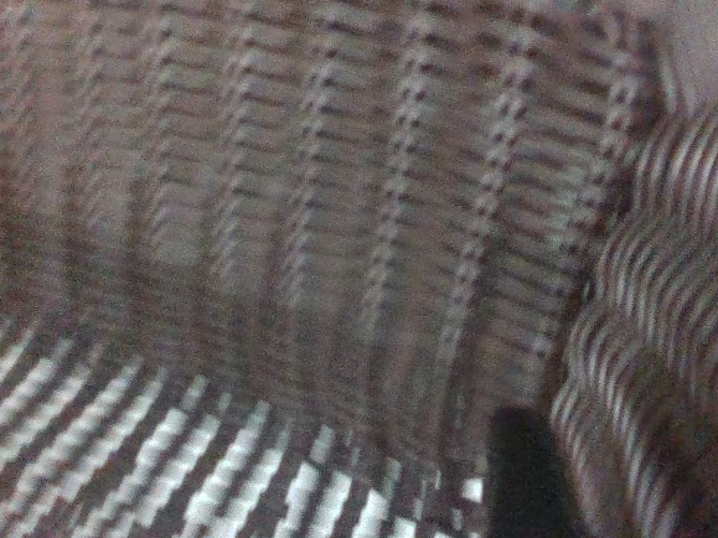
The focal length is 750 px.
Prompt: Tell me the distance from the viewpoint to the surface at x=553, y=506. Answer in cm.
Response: 9.4

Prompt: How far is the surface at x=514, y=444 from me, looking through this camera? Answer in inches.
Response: 4.3

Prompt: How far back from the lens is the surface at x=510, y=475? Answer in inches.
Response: 4.0

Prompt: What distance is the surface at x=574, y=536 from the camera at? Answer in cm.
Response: 8.8

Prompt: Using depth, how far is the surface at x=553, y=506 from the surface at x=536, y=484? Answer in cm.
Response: 0.5

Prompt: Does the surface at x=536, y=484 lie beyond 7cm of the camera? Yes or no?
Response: Yes.

